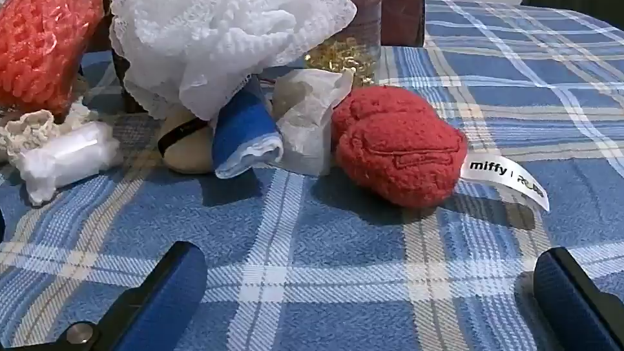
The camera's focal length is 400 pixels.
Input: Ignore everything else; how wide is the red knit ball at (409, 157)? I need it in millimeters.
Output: ~40 mm.
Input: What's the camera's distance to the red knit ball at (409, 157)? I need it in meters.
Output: ~0.122 m.
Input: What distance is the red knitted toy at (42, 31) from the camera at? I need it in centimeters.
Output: ~12.7 cm.
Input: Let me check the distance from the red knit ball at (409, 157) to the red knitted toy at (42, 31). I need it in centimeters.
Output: ~16.4 cm.
